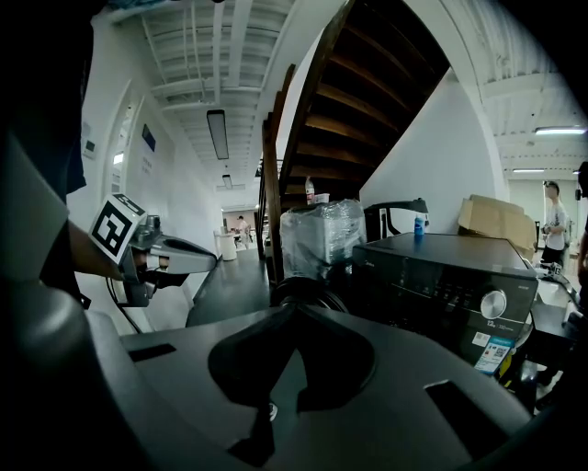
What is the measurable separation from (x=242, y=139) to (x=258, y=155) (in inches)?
27.64

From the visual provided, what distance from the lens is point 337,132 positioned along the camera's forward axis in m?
1.102

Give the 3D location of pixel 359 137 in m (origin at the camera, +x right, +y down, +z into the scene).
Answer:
(0.674, -1.048, 1.207)

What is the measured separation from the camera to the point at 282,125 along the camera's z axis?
1.328 meters

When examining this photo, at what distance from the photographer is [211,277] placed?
8.264ft

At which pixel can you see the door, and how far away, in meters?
(307, 292), 0.613 meters

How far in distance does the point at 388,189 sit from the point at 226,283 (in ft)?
9.413

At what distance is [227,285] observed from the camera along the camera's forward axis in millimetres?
2143

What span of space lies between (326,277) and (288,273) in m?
0.425

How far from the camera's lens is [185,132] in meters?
1.491

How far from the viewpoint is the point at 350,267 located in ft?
3.092

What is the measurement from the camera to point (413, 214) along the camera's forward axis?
101.4 centimetres

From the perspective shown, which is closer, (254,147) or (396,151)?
(396,151)

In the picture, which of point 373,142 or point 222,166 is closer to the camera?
point 373,142

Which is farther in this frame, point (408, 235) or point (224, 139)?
point (224, 139)

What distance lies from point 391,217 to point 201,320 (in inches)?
88.11

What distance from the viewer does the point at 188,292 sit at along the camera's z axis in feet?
4.653

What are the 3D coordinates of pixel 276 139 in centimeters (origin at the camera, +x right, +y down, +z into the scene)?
(-22.9, -113.5, 141.6)
